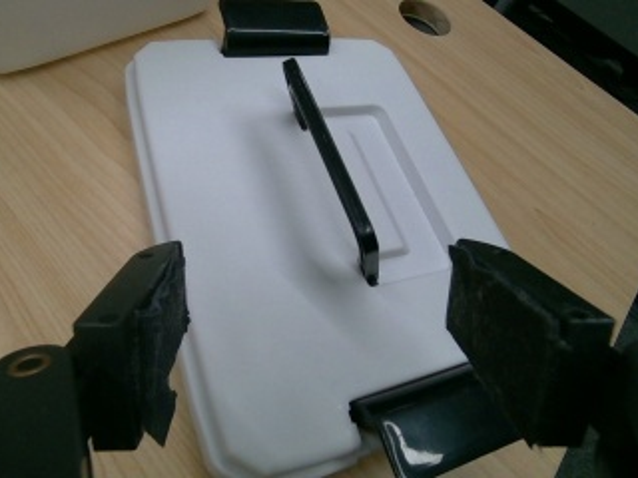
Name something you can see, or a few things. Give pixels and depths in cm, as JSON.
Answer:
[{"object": "black latch", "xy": [405, 433], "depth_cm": 16.4}, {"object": "white lid", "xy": [278, 249], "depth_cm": 19.8}]

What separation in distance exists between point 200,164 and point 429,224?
0.411ft

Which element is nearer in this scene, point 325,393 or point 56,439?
point 56,439

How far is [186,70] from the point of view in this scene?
0.235m

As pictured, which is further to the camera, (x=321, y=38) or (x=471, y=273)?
(x=321, y=38)

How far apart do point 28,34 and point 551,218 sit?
337 millimetres

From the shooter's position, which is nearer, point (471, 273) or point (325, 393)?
point (471, 273)

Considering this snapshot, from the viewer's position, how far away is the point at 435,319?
20.6 cm

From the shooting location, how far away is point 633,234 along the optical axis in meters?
0.326

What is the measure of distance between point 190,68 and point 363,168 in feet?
0.367

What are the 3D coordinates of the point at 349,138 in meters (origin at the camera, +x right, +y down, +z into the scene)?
(0.017, -0.058, 0.253)

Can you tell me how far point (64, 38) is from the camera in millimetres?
233

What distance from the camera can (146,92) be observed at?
219 millimetres

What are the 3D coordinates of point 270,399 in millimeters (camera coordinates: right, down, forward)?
(-19, 61, 164)

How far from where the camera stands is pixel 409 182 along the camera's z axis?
0.253m

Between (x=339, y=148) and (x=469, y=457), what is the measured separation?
161 millimetres

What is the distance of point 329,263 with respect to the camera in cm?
20.3

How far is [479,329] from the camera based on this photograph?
89mm
